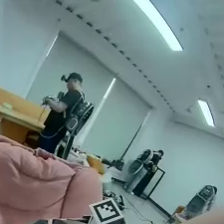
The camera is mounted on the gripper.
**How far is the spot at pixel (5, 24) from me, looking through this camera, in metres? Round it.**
2.15 metres or so.

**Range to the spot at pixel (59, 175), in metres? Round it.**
Somewhere near 0.55 metres.

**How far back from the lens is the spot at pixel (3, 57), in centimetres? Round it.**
Depth: 222 centimetres.

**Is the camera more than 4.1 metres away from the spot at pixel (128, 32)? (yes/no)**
no

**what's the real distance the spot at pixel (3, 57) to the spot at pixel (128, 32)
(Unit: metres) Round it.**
Somewhere around 2.33 metres.

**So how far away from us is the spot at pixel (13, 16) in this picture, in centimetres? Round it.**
Around 222 centimetres.

